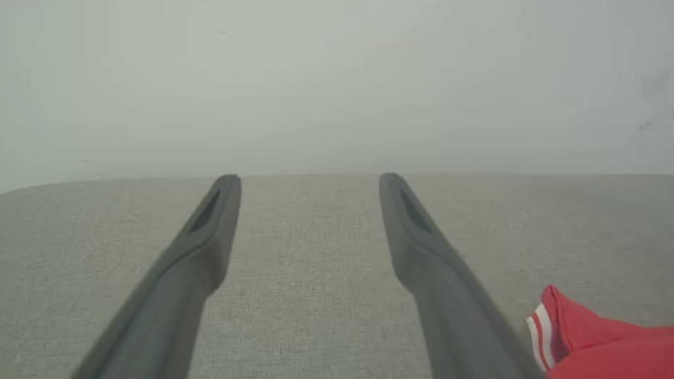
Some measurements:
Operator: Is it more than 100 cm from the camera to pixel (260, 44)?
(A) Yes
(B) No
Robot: (B) No
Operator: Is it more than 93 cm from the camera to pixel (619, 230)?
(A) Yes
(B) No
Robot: (B) No
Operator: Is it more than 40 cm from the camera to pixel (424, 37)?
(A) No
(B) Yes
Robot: (B) Yes
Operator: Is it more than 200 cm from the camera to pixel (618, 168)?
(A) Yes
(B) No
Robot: (B) No
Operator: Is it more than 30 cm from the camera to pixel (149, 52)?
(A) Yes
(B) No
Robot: (A) Yes
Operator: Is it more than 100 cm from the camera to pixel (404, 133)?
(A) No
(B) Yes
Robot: (A) No
